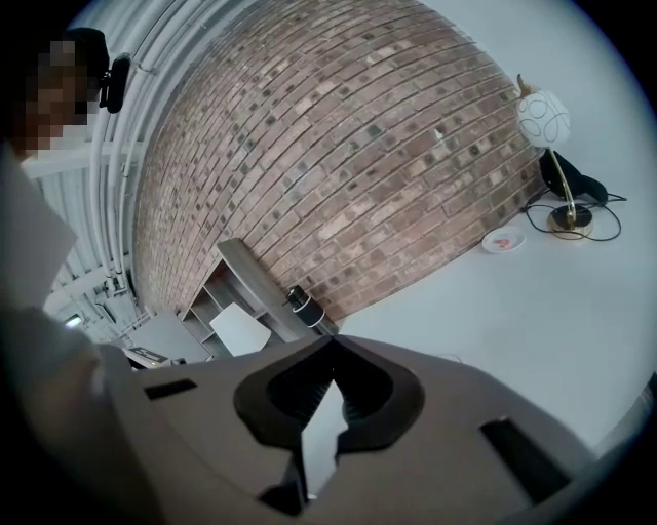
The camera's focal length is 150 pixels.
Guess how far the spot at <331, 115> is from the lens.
40.5 cm.
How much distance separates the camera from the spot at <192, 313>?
86.0 cm.
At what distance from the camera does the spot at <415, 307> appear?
44.7 cm.
